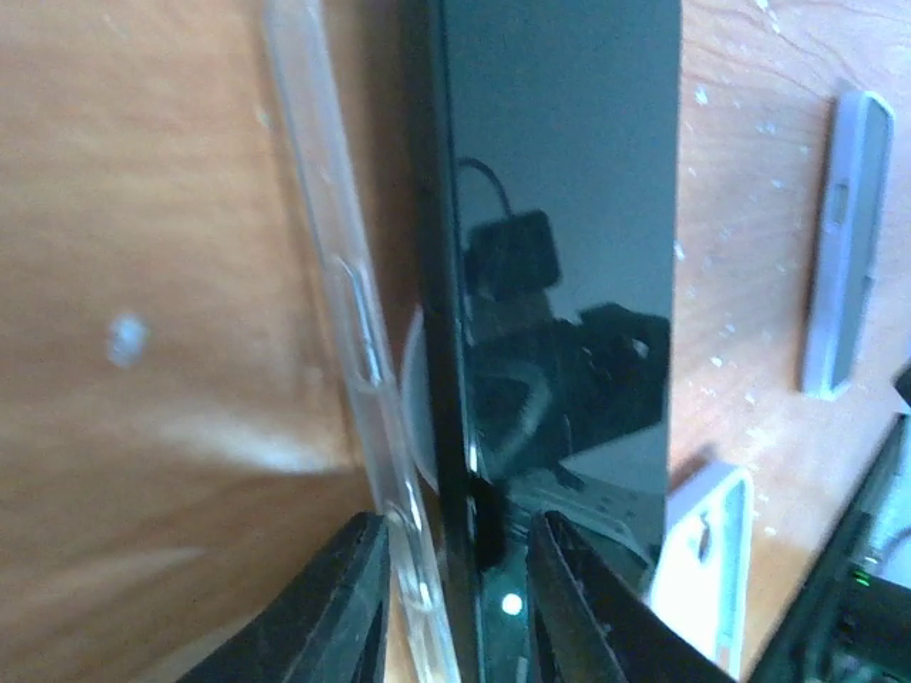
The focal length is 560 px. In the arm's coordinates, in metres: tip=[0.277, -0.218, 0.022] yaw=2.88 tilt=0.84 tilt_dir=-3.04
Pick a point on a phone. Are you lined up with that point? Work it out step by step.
Phone: at (545, 98)
Spot straight below the gripper: (444, 539)
Gap right in the picture ≈ 0.016 m
Gap up in the picture ≈ 0.074 m
Picture right, in the arm's axes = (cos(yaw), sin(yaw)) = (cos(2.88), sin(2.88)) = (-0.966, 0.259)
Picture up, in the arm's axes = (-sin(yaw), cos(yaw)) = (-0.259, -0.966)
Move = gap right × picture right + gap up × picture up = 0.016 × (-0.966, 0.259) + 0.074 × (-0.259, -0.966) = (-0.035, -0.067) m
Goal = tip + move = (0.277, -0.218) + (-0.035, -0.067) = (0.242, -0.285) m
Distance to move = √((-0.035)² + (-0.067)²) = 0.076 m
Lined up (within 0.02 m)? 0.076 ≥ 0.02, so no
